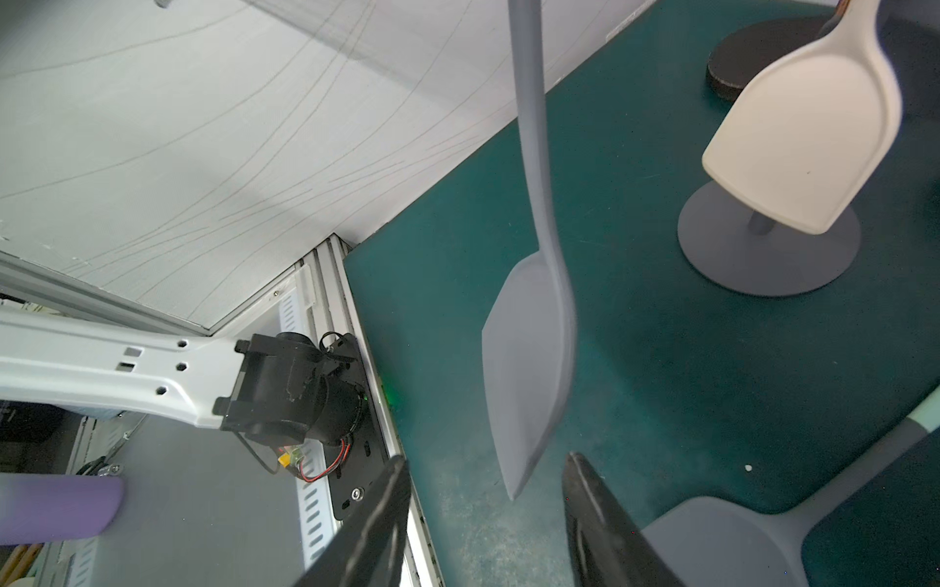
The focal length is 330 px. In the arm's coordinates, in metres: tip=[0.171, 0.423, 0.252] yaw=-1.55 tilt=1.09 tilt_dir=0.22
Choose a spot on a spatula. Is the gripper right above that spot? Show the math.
Spatula: pixel (808, 131)
Where the gripper would land: (582, 508)
Gap right in the image ≈ 0.184 m
Gap up in the image ≈ 0.178 m
Image right, in the arm's axes = (cos(yaw), sin(yaw)) = (cos(-1.55), sin(-1.55)) = (0.021, -1.000)
Image up, in the arm's axes = (-sin(yaw), cos(yaw)) = (1.000, 0.021)
Move = gap right · image right + gap up · image up = 0.184 · (0.021, -1.000) + 0.178 · (1.000, 0.021) = (0.182, -0.180) m
New position = tip + move = (0.171, 0.423) + (0.182, -0.180) = (0.353, 0.243) m
Length of the move = √(0.182² + (-0.180)²) = 0.256 m
Lined up (within 0.02 m)? 0.256 ≥ 0.02, so no
